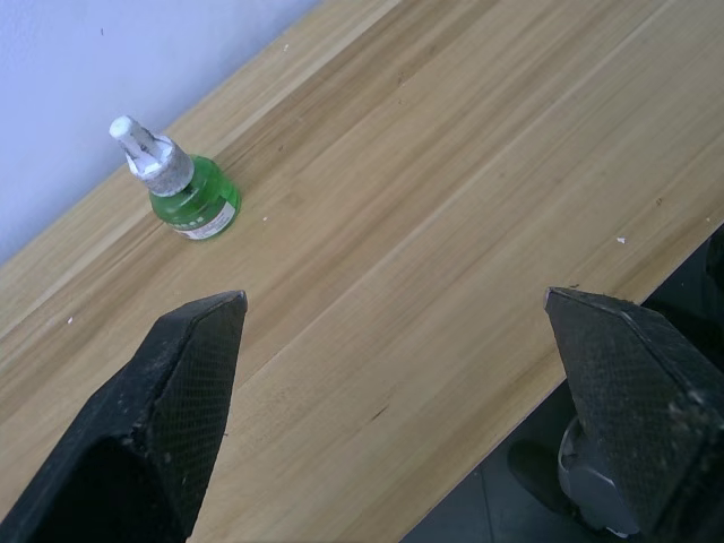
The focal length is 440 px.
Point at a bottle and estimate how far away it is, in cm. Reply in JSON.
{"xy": [192, 195], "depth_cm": 25.0}
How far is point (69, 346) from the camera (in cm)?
29.0
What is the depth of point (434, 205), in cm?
26.0
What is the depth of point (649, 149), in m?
0.238
